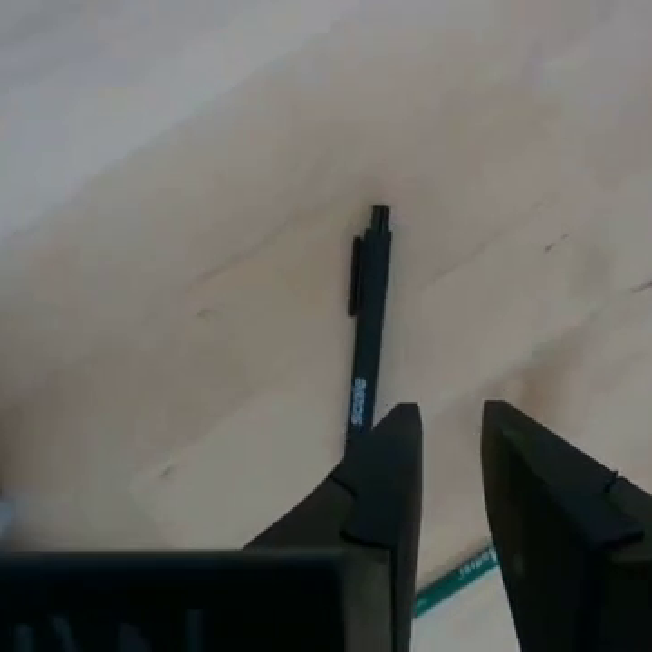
In which direction and by how much should the end effector translate sideways to align with the black pen @ <364, 326>? -> 2.1 centimetres left.
How far ahead of the fingertips is the black pen @ <364, 326>, measured along the gripper's pointing direction? -> Roughly 11.2 centimetres.
